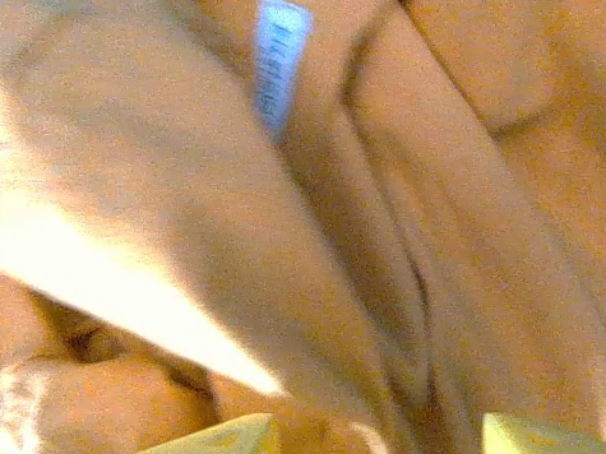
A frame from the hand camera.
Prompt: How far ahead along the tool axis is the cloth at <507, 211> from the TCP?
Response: Approximately 42 millimeters.

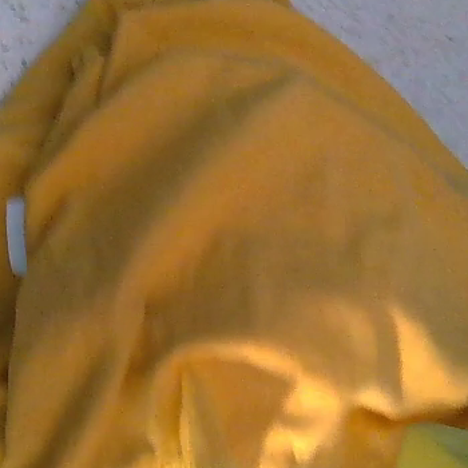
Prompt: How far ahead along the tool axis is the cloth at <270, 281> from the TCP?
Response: Approximately 104 millimeters.

